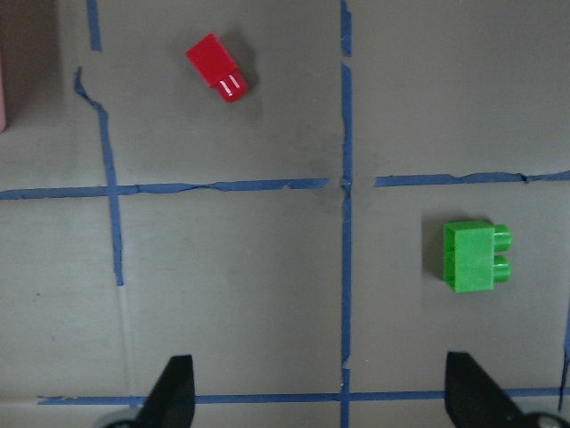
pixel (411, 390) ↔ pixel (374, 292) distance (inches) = 4.9
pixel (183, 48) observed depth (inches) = 15.5
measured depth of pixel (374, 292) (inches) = 17.2
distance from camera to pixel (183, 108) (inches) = 15.9
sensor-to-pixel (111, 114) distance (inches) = 16.0
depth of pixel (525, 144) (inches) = 15.8
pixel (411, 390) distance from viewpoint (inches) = 18.1
